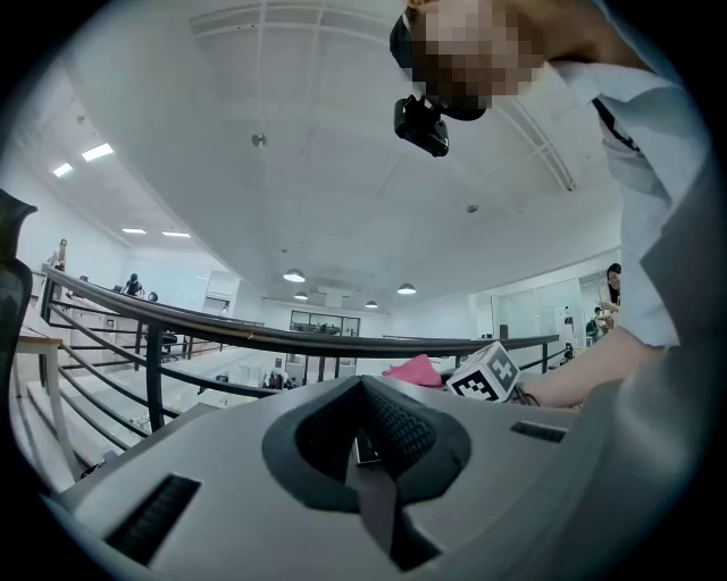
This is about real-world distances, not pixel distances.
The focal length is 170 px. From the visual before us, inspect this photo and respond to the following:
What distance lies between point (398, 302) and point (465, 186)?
4786 millimetres

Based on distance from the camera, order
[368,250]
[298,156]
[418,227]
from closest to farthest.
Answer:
[298,156], [418,227], [368,250]

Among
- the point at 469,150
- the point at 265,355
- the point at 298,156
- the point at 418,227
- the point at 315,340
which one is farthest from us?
the point at 265,355

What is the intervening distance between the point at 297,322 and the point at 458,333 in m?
5.67

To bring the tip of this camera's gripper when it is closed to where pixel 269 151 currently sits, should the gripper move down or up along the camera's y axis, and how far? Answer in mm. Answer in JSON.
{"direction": "up", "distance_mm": 2247}

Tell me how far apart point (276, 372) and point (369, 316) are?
4.66m

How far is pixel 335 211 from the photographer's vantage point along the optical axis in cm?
349.7

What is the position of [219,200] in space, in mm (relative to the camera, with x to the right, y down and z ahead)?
(-2413, -1503, 2179)

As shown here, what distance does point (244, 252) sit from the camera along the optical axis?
3650mm

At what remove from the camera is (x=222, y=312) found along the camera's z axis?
428.8 centimetres

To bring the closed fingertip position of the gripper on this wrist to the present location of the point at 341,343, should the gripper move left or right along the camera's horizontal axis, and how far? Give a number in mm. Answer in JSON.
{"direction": "left", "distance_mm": 90}

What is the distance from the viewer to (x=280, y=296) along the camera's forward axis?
21.367 ft

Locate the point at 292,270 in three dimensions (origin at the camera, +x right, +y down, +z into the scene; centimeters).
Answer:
(-163.0, -43.4, 374.8)

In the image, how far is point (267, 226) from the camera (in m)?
3.85

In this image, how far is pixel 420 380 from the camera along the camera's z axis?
0.33m

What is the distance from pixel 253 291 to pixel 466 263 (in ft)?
21.82

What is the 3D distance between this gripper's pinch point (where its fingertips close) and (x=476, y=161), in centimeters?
329.8

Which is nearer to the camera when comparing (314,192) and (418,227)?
(314,192)

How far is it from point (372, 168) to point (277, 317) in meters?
6.17

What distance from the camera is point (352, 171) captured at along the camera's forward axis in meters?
2.56

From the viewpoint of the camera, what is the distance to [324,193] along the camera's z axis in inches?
118.94

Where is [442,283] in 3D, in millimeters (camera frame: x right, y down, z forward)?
(2232, -181, 4604)

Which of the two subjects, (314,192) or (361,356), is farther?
(314,192)

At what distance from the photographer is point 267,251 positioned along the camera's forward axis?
4.87 m

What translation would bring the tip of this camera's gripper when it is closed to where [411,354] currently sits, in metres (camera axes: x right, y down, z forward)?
(0.197, 0.225, 0.580)

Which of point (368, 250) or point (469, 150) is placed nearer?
point (469, 150)

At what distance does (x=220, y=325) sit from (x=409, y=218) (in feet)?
12.48
